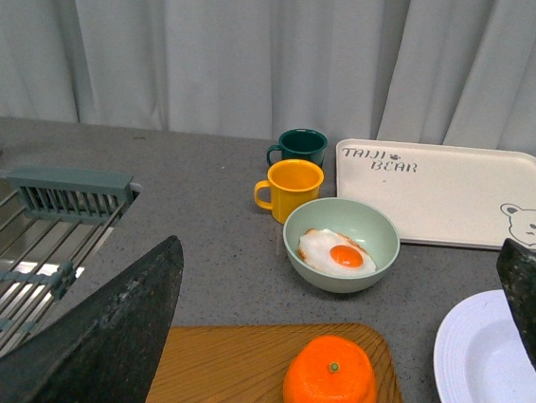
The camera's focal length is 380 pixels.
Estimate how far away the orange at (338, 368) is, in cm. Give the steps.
True size ≈ 6.7 cm
Endpoints: (288, 368), (372, 368)
Size in pixels = 372 - 288 = 84 px
Distance = focal length * true size / size in pixels = 380 * 6.7 / 84 = 30.3 cm
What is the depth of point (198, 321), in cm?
40.0
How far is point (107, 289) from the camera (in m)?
0.076
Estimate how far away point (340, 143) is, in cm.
72.0
